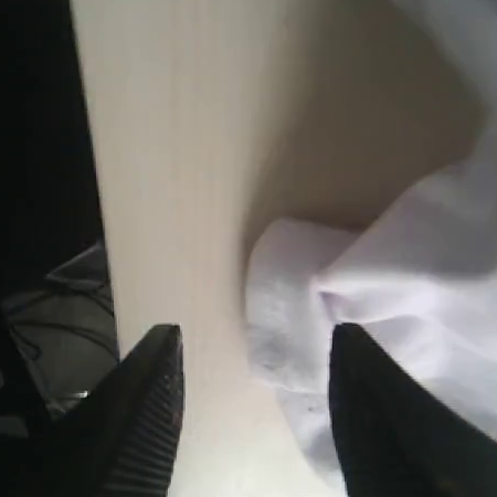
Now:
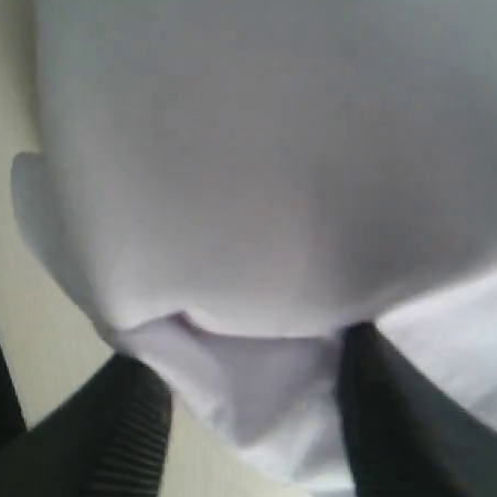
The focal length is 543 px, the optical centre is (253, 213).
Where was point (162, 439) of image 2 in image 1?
on the gripper
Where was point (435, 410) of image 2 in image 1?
on the gripper
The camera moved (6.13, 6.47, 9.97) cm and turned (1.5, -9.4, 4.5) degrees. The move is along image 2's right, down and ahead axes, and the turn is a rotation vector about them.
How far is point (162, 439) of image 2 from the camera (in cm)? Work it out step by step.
Same point in image 1: it moves with the camera, so can't triangulate
Depth by eye: about 11.8 cm
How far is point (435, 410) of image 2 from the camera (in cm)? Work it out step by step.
Same point in image 1: it moves with the camera, so can't triangulate
Depth by eye: about 8.2 cm
